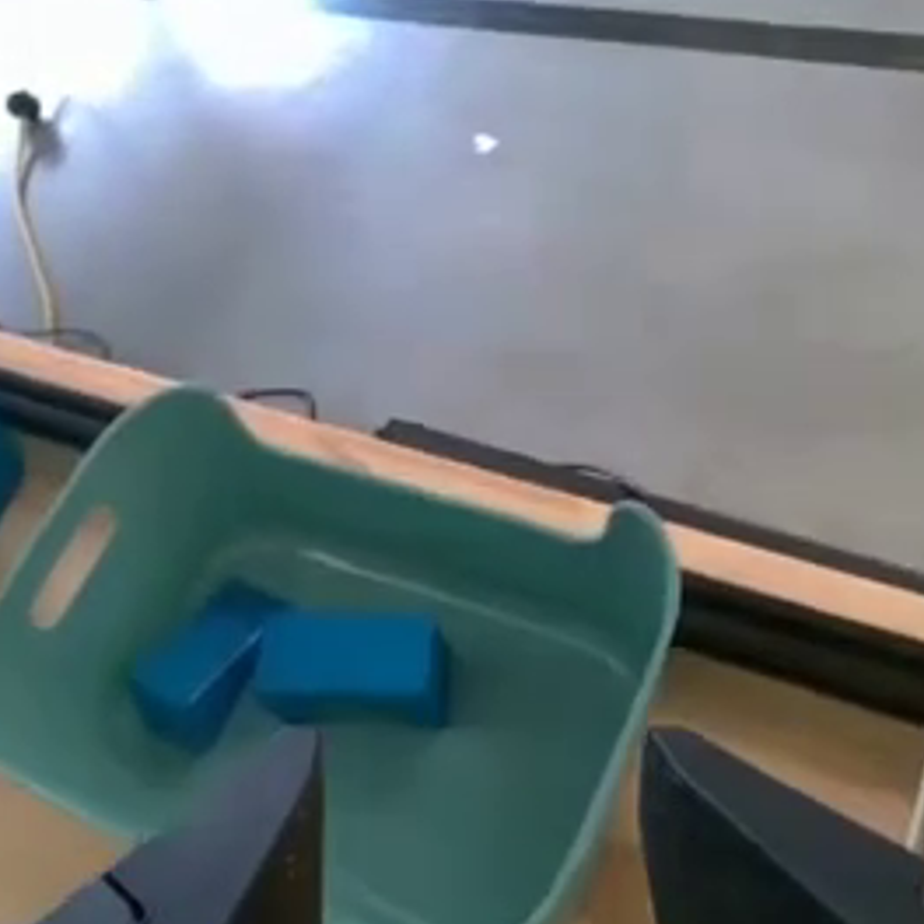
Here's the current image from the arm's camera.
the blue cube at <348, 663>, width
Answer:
3 centimetres
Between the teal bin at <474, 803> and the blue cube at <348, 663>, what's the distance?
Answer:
6 centimetres
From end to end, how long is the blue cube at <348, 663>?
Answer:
6 centimetres
